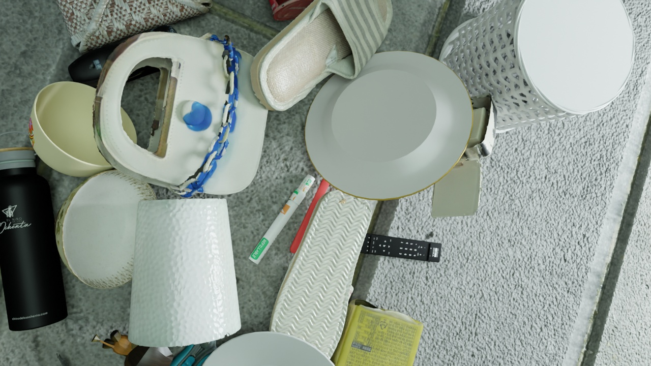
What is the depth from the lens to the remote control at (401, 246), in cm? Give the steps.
Edges: (363, 243), (440, 253)
True size parallel to the image plane ≈ 12.0 cm
Size in pixels = √((440 - 363)² + (253 - 243)²) = 78 px
Focal length ≈ 470 px
Distance = focal length · true size / size in pixels = 470 · 12.0 / 78 = 72.3 cm
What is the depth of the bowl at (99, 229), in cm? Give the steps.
Edges: (119, 171), (85, 284)
True size parallel to the image plane ≈ 14.2 cm
Size in pixels = √((119 - 85)² + (284 - 171)²) = 118 px
Distance = focal length · true size / size in pixels = 470 · 14.2 / 118 = 56.6 cm
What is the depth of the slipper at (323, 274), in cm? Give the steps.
Edges: (345, 193), (301, 340)
True size parallel to the image plane ≈ 21.6 cm
Size in pixels = √((345 - 301)² + (340 - 193)²) = 153 px
Distance = focal length · true size / size in pixels = 470 · 21.6 / 153 = 66.4 cm
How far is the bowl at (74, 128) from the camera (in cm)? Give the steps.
Edges: (28, 129), (135, 129)
True size parallel to the image plane ≈ 12.9 cm
Size in pixels = 135 - 28 = 107 px
Distance = focal length · true size / size in pixels = 470 · 12.9 / 107 = 56.7 cm
